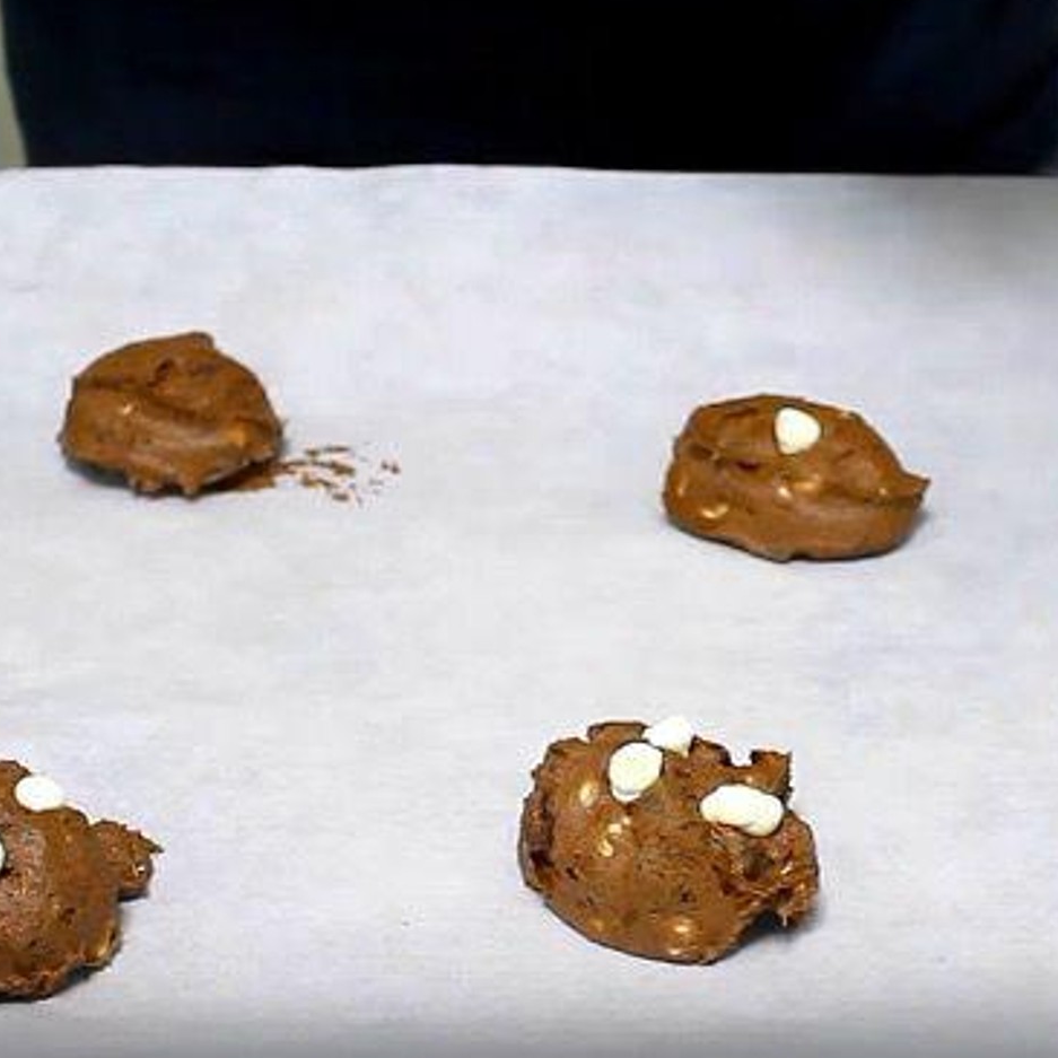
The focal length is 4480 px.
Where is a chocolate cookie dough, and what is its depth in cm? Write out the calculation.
Position in the image: (664, 842)
Opposite edges: (524, 813), (816, 874)
Size in pixels = √((816 − 524)² + (874 − 813)²) = 298 px
Actual size ≈ 5.6 cm
Depth = focal length × actual size ÷ size in pixels = 4480 × 5.6 ÷ 298 = 84.2 cm
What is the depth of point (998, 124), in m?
1.078
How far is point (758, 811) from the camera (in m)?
0.841
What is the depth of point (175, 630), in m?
0.908
